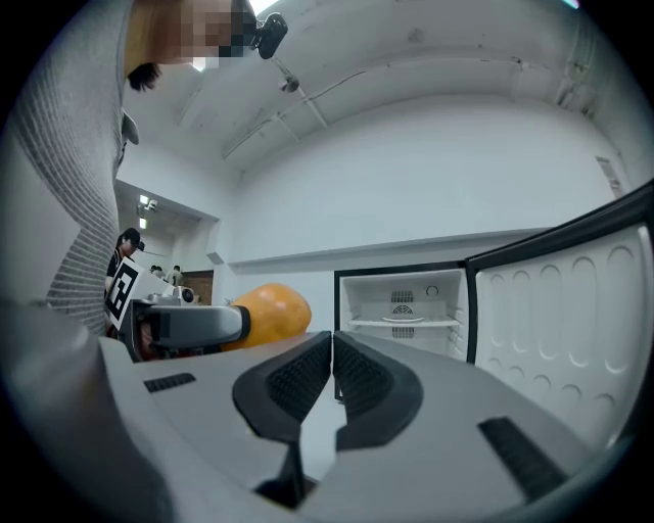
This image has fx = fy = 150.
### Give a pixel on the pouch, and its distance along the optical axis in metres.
I can't spot any pouch.

### How far is the fridge at x=402, y=310 away from the point at x=325, y=199? [metres] Tell me briefly.
Best guess: 1.17 meters.

### What depth would a depth sensor at the camera report for the point at x=227, y=137? [metres] Tell me briefly.
Looks like 1.89 meters.

### Where along the depth axis is the fruit, counting from the camera? [metres] Tell me briefly.
Around 0.10 meters.

